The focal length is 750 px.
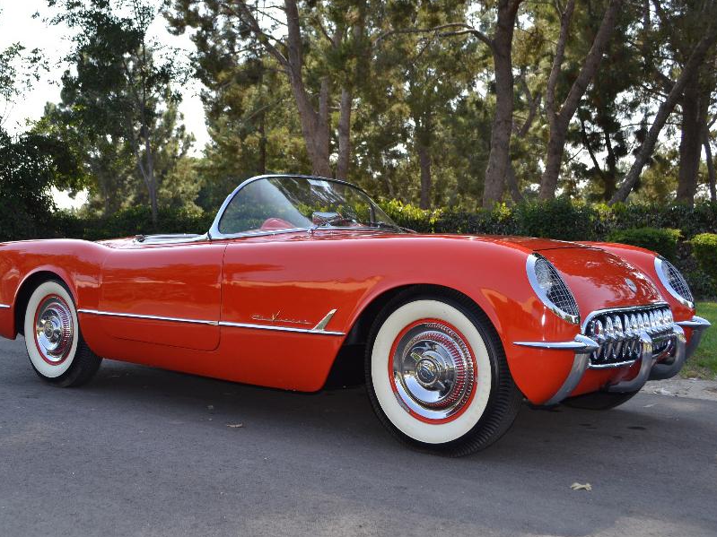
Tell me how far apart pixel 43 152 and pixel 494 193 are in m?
11.3

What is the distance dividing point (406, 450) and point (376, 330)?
0.62 m

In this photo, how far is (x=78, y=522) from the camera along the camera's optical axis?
2.78 m

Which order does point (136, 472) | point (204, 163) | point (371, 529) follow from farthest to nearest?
point (204, 163), point (136, 472), point (371, 529)

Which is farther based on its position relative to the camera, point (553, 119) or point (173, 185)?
point (173, 185)

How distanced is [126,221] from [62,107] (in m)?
8.71

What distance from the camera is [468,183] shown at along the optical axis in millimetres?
35325

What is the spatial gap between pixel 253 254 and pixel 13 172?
1606cm

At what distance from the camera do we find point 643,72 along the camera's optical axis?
2152 centimetres

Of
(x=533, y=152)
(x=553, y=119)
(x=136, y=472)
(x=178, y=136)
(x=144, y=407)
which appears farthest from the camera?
(x=178, y=136)

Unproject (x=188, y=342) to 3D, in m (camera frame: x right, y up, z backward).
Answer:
(-1.01, -0.44, -4.46)

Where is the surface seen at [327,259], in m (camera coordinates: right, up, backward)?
(-0.16, 0.05, -3.94)

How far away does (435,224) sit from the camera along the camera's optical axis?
14.3 meters

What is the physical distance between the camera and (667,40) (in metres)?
18.9

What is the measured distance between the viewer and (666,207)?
12.8 m

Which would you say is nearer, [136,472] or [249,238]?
[136,472]

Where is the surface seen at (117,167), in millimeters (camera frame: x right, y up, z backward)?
(-8789, 3693, -27195)

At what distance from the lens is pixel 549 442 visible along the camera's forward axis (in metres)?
3.96

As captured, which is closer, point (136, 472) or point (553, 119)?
point (136, 472)

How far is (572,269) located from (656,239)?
28.6ft

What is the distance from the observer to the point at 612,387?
3.70m

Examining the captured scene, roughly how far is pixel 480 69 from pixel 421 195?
1626 centimetres

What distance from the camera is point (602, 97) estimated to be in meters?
23.7
